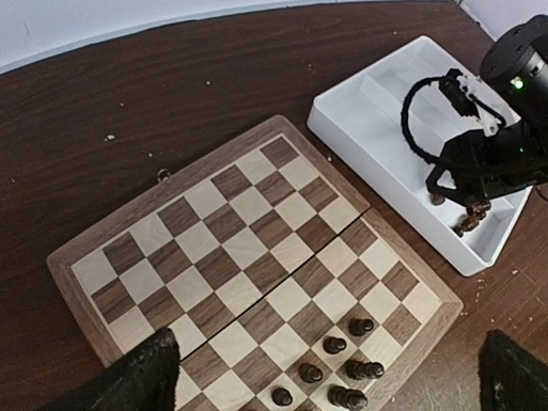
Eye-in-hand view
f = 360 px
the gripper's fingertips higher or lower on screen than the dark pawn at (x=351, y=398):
higher
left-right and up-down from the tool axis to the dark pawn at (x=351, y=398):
right 1.6 centimeters, down 15.5 centimeters
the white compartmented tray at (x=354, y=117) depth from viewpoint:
45.2 centimeters
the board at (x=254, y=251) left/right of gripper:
left
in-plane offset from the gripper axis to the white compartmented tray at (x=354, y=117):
right 3.0 centimeters, down 4.1 centimeters
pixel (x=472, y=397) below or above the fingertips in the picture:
below
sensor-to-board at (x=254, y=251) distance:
30.8 centimeters
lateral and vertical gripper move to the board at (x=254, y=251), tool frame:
left 6.7 centimeters, down 10.7 centimeters
